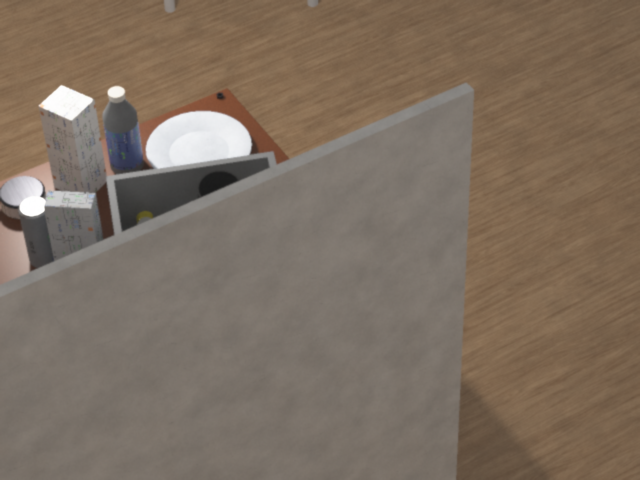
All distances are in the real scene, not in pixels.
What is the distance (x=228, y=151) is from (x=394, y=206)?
750 mm

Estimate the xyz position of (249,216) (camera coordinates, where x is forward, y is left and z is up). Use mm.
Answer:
(2443, 99, 33)

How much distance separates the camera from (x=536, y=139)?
167.53 inches

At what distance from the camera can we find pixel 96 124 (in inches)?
123.71

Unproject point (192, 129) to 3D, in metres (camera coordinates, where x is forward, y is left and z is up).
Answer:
(3.333, 0.243, 0.211)

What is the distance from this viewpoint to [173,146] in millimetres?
3305

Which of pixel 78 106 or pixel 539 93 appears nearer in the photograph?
pixel 78 106

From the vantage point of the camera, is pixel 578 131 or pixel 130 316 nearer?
pixel 130 316

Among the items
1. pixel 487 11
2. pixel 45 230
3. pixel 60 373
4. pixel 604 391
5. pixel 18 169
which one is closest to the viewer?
pixel 60 373

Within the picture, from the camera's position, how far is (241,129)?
3.315 meters

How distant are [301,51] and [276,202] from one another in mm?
2101

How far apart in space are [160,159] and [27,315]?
3.214 ft

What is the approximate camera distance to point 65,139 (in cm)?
311.7

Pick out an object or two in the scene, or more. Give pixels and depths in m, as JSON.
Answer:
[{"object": "can", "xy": [36, 231], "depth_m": 3.026}]

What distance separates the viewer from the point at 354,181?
8.264 feet

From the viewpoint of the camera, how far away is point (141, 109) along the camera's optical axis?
4373 mm

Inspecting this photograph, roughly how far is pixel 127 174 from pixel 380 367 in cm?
59.3

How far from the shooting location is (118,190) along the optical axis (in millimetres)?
3098
